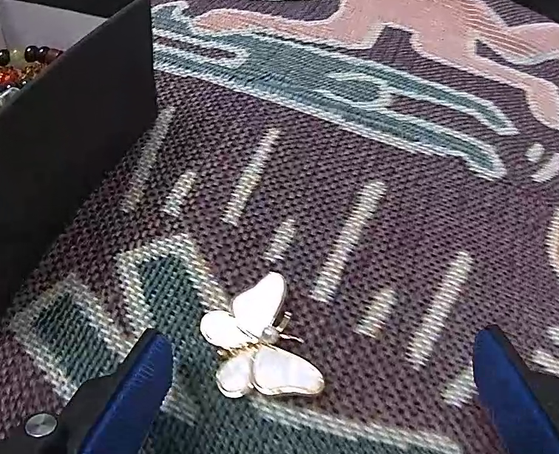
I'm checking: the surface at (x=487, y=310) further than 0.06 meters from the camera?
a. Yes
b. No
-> a
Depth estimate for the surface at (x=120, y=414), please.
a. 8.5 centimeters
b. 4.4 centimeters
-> a
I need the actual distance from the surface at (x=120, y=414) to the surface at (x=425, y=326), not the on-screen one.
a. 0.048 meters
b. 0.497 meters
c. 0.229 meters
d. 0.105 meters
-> d
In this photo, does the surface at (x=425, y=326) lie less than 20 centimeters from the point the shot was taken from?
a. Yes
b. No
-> a
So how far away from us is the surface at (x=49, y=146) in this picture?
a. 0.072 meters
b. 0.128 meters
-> b
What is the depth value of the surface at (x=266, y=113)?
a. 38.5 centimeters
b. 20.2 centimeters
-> b
